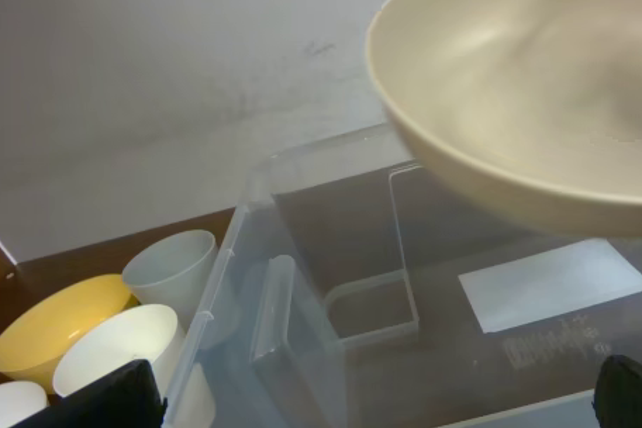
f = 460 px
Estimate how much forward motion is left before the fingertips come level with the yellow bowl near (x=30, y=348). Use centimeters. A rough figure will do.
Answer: 24 centimeters
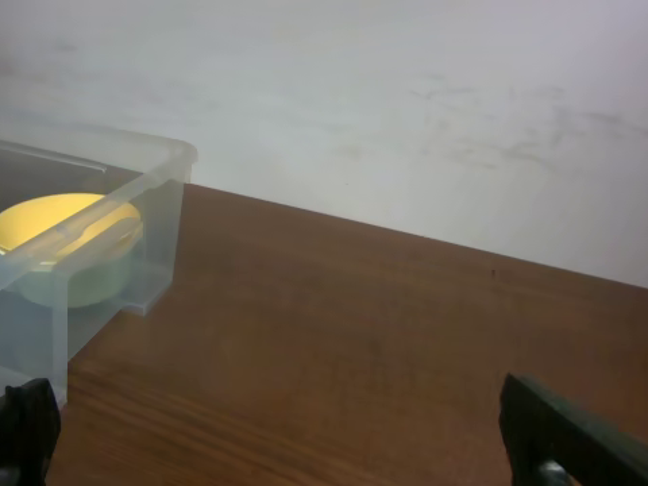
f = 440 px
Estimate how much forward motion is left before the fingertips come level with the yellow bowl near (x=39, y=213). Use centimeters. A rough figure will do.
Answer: 31 centimeters
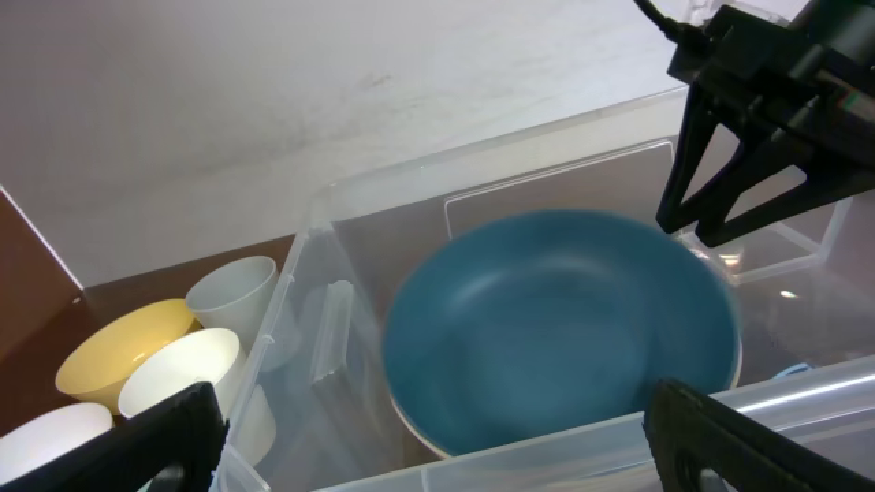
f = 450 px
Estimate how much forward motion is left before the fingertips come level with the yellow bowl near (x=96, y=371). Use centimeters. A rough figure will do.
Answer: 24 centimeters
